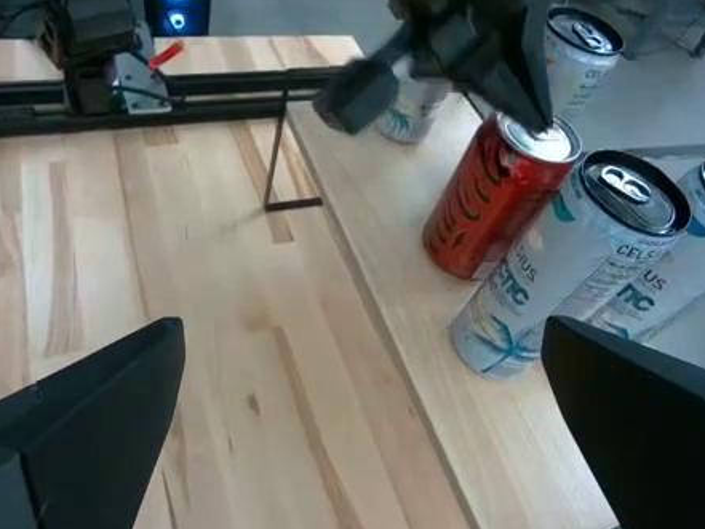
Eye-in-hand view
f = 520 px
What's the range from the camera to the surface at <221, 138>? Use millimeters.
637mm.
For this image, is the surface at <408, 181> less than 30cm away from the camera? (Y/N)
N.
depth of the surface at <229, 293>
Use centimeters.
50.9cm.
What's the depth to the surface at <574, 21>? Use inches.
13.7in.
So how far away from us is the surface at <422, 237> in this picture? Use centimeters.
41.3cm.
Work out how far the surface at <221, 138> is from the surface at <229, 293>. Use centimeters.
22.9cm.
